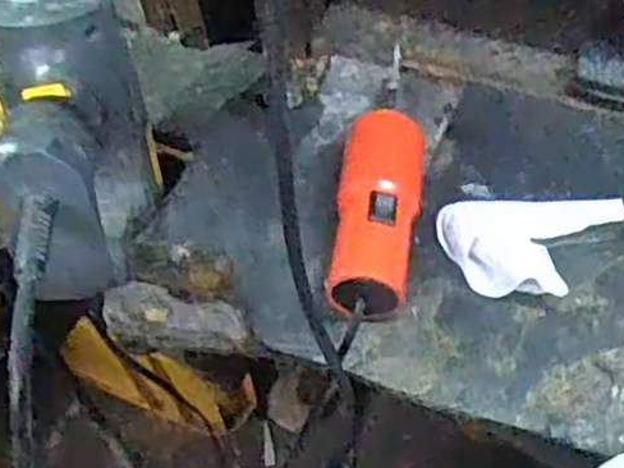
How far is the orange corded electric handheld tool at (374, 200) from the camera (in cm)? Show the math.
Opposite edges: (390, 108), (365, 316)
Actual size across the line of sight ≈ 11.6 cm
Size in the image = √((390 − 365)² + (316 − 108)²) = 209 px
Focal length ≈ 850 px
Distance from the camera = focal length × actual size / size in the image = 850 × 11.6 / 209 = 47.2 cm
